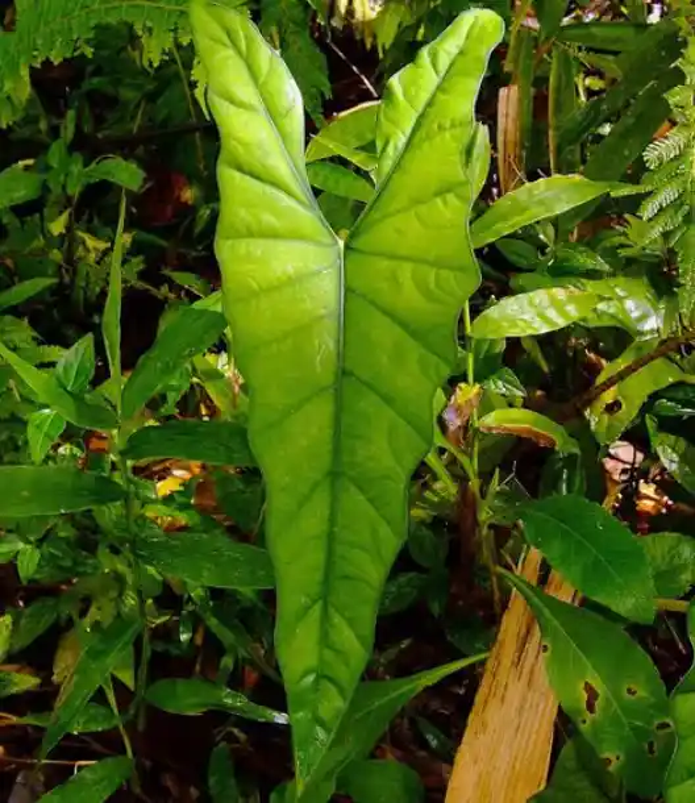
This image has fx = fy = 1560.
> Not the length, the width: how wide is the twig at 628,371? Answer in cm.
About 0.7 centimeters.
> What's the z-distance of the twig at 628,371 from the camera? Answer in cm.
About 82.3 centimeters.
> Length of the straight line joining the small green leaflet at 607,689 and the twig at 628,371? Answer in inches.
About 7.5 inches.
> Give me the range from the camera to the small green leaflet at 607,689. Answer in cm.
About 70.5 centimeters.
